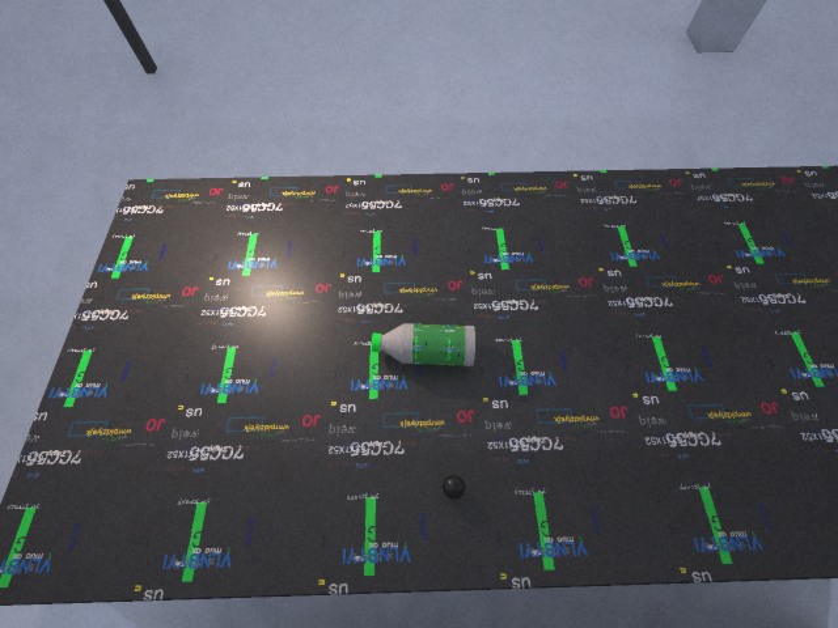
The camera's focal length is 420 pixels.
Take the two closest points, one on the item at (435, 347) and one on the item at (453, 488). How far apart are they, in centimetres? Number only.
16.4

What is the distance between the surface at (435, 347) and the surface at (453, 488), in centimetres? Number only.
20.3

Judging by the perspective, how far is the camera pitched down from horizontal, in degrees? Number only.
62

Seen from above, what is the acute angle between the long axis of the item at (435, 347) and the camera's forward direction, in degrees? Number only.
88

